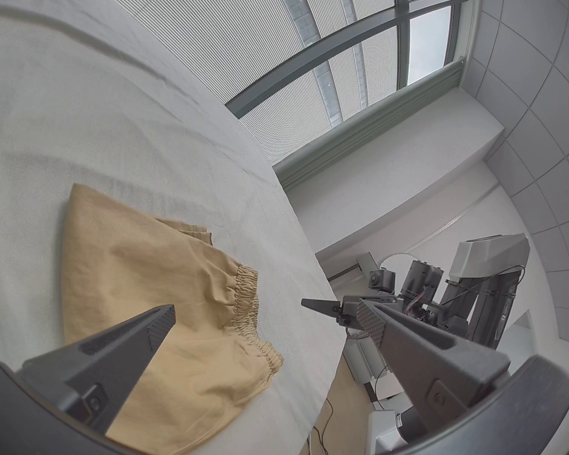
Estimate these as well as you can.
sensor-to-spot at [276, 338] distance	0.36 metres
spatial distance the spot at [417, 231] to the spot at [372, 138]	1.30 metres
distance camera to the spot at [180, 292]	0.19 metres
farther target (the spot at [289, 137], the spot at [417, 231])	the spot at [417, 231]
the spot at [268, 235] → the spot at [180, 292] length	0.41 metres
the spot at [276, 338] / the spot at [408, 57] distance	2.38 metres
